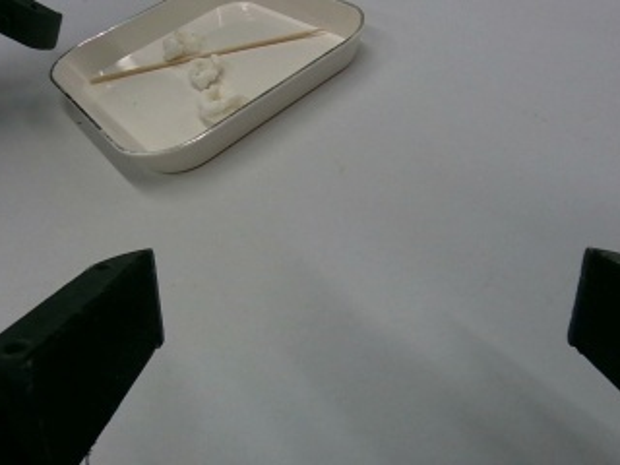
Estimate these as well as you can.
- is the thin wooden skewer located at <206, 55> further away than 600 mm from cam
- no
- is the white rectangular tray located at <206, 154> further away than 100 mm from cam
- yes
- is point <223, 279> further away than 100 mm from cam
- yes
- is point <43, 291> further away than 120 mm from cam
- yes
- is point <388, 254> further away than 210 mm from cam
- no
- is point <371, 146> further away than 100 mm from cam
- yes
